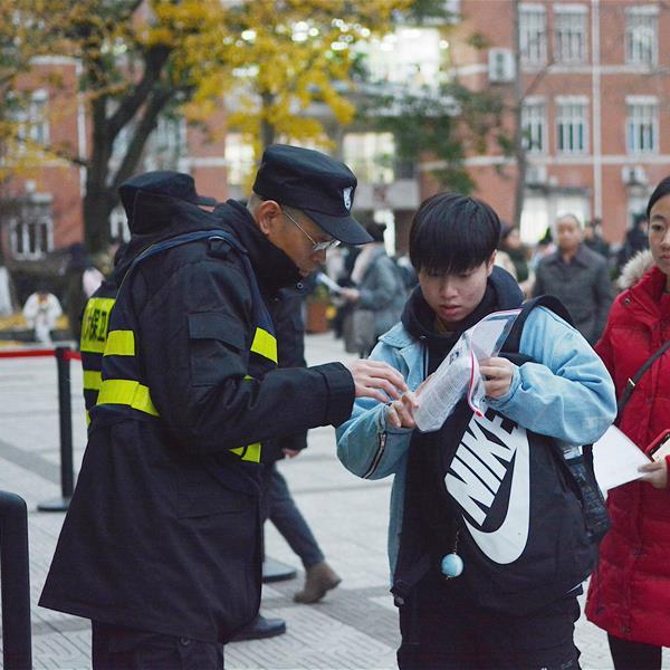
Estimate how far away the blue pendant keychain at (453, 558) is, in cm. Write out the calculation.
Endpoints: (457, 531), (447, 579)
Physical size ≈ 10.9 cm
Size in pixels = √((457 − 447)² + (579 − 531)²) = 49 px
Focal length ≈ 1290 px
Distance = focal length × physical size / size in pixels = 1290 × 10.9 / 49 = 287.0 cm
